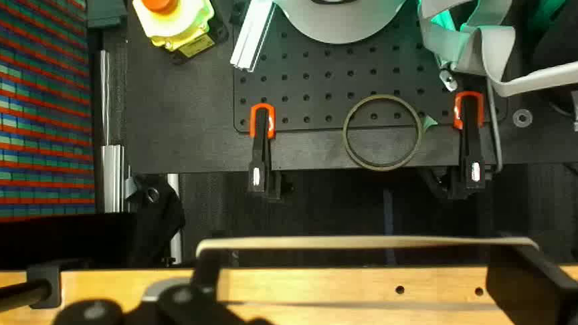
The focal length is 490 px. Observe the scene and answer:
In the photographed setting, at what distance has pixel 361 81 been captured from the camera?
0.55 m

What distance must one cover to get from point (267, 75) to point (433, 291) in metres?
0.30

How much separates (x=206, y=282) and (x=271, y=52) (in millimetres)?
471

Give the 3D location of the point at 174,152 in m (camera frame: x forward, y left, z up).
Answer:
(0.586, 0.138, 0.012)

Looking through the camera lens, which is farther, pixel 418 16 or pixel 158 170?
pixel 158 170

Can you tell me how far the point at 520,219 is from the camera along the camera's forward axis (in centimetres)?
115.7

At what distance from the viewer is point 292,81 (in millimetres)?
561

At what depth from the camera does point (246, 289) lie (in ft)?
1.85

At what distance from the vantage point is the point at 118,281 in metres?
0.56

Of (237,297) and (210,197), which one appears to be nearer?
(237,297)

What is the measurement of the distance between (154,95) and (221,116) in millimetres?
90

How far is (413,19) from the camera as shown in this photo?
0.54 metres

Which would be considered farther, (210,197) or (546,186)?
(210,197)

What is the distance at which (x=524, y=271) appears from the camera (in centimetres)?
14.2

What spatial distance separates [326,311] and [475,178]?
0.705 ft

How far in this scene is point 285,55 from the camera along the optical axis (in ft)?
1.85

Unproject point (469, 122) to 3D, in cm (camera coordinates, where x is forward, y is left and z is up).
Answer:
(50.5, -18.2, 4.0)
